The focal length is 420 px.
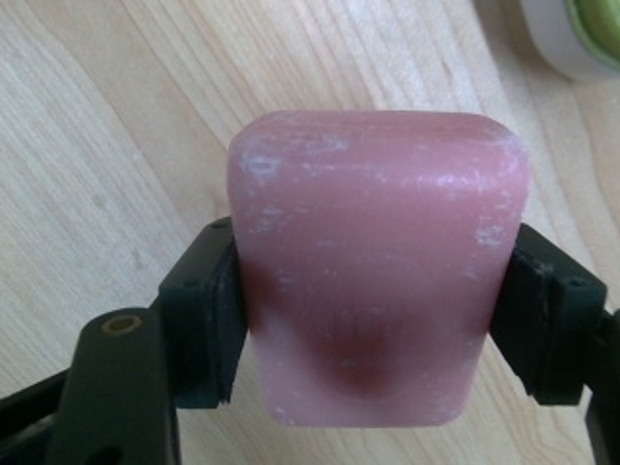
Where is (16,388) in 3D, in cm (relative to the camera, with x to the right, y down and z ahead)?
(-9.9, 5.3, 14.9)

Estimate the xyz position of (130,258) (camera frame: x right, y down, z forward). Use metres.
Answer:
(-0.056, 0.008, 0.138)

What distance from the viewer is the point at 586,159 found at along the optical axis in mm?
128

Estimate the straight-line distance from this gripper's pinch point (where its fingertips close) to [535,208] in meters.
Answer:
0.062

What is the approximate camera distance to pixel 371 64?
0.404 ft

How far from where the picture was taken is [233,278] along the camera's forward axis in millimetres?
77

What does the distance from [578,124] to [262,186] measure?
0.113 m

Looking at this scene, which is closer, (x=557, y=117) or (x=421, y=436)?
(x=557, y=117)

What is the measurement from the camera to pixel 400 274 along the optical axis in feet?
0.223

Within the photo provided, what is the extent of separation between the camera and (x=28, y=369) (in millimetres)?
148

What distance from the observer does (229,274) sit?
74mm

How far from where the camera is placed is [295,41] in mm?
122

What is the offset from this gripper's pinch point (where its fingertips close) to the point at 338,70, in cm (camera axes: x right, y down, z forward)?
(-0.9, -5.4, 1.2)

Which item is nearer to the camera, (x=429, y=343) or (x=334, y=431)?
(x=429, y=343)

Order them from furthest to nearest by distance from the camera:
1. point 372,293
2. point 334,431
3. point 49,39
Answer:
point 334,431 > point 49,39 > point 372,293

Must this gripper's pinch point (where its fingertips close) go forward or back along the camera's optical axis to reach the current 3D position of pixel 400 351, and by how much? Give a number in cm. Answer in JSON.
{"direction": "back", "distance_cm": 3.6}

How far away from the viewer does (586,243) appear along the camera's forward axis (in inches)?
5.31

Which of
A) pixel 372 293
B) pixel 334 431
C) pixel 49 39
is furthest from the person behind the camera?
pixel 334 431

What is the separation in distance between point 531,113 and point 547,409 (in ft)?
0.353

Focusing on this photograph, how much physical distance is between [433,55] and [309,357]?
0.094 m

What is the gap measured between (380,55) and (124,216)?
92 mm

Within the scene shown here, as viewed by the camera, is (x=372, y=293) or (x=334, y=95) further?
(x=334, y=95)

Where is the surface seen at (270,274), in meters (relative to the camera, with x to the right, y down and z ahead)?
(-0.007, 0.007, 0.073)

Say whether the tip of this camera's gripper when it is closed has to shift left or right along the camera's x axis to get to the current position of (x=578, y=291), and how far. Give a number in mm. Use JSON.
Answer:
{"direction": "right", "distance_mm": 23}

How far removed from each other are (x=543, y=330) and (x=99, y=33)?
0.438 ft

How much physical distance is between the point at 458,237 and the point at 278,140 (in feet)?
0.103

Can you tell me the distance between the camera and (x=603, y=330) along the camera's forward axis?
0.063 metres
